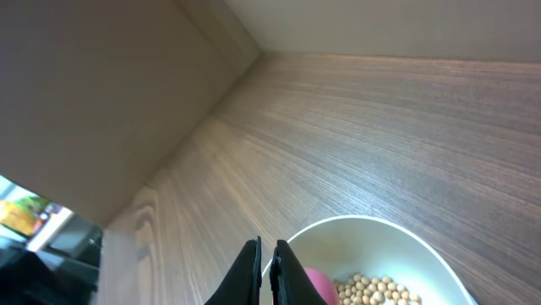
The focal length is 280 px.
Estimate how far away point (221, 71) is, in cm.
88.1
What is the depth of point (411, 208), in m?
0.305
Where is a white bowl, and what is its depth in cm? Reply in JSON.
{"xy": [350, 244], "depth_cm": 24.3}
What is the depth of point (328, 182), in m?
0.404
